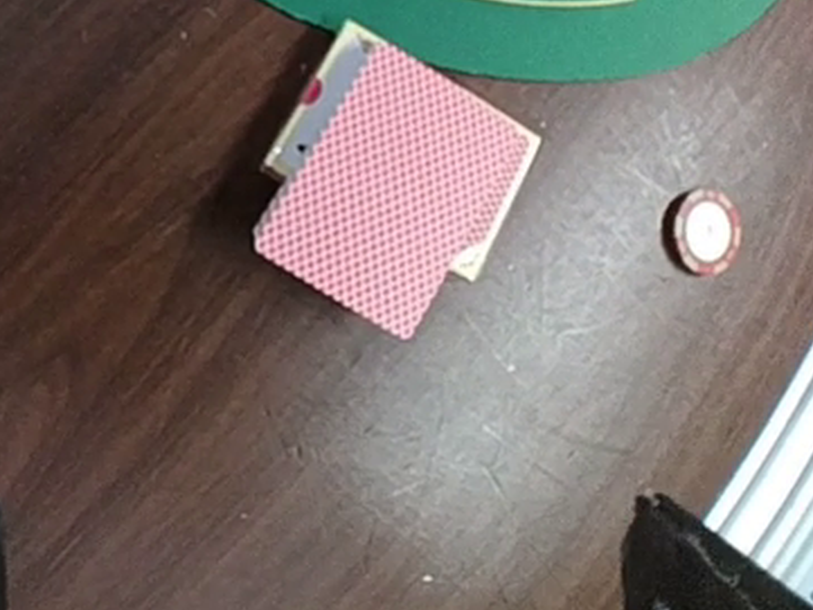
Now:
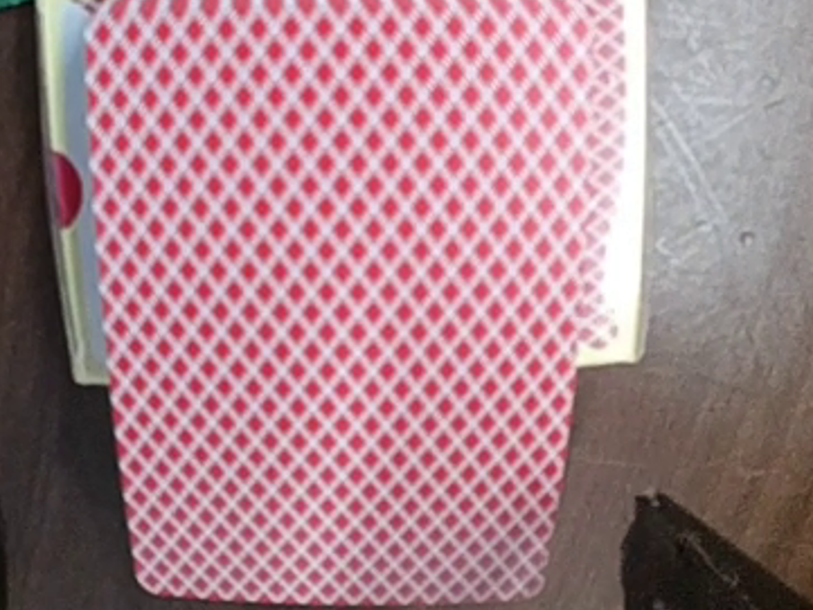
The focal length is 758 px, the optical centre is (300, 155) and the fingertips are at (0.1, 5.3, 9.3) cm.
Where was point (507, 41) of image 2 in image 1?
[488, 133]
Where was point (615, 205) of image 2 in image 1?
[488, 224]
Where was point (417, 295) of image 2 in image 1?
[412, 202]
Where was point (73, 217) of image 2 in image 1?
[309, 104]
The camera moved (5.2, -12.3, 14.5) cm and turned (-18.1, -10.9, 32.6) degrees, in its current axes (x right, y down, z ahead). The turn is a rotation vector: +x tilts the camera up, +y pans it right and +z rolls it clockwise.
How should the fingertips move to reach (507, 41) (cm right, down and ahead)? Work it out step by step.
Same point in image 1: (488, 133)
Lens distortion: small
Corrected for the turn = (488, 133) rotated by (18.1, 10.9, -32.6) degrees = (545, -276)
Disparity in y = -276 - 41 = -317 px
Pixels from centre = -276 - 155 = -431 px
Depth = (focal length · move down - pixels from centre · move ahead) / disparity = (758 · (-12.3) - (-431) · 14.5) / (-317) = (-9323.4 - (-6249.5)) / (-317) = -3073.9 / (-317) = 9.7 cm
Right of the camera = (x - centre x) · depth / focal length = (507 - 300) · 9.7 / 758 = 2.6 cm
Down from the camera = (y - centre y) · depth / focal length = (41 - 155) · 9.7 / 758 = -1.5 cm
Offset = (right, down, depth) - fingertips = (2.6, -1.5, 9.7) - (0.1, 5.3, 9.3) = (2.5, -6.8, 0.4) cm
Would the fingertips close on that exact spot? no
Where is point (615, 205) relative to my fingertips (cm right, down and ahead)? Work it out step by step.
Same point in image 1: (488, 224)
Lens distortion: significant, but it mostly cancels in the depth
Corrected for the turn = (488, 224) rotated by (18.1, 10.9, -32.6) degrees = (594, -181)
Disparity in y = -181 - 205 = -386 px
Pixels from centre = -181 - 155 = -336 px
Depth = (focal length · move down - pixels from centre · move ahead) / disparity = (758 · (-12.3) - (-336) · 14.5) / (-386) = (-9323.4 - (-4872)) / (-386) = -4451.4 / (-386) = 11.5 cm
Right of the camera ≈ 5.1 cm
Down from the camera ≈ 0.8 cm
Offset = (right, down, depth) - fingertips = (5.1, 0.8, 11.5) - (0.1, 5.3, 9.3) = (5.0, -4.5, 2.2) cm
Would the fingertips close on that exact spot? no
